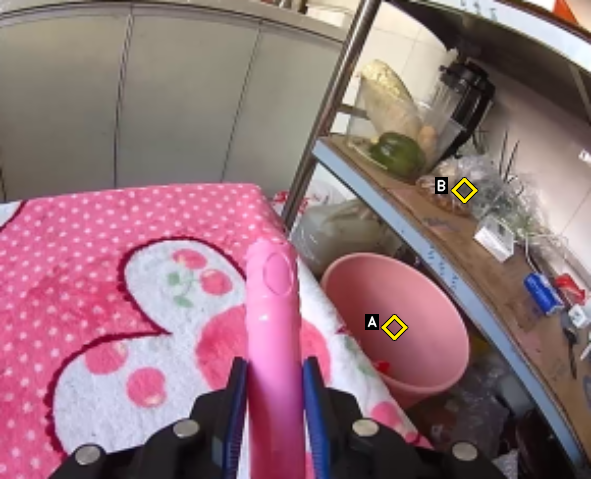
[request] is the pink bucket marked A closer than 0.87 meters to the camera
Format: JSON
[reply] {"answer": true}
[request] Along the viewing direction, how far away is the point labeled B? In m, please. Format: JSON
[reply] {"answer_m": 0.601}
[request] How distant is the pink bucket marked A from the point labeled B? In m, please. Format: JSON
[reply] {"answer_m": 0.319}
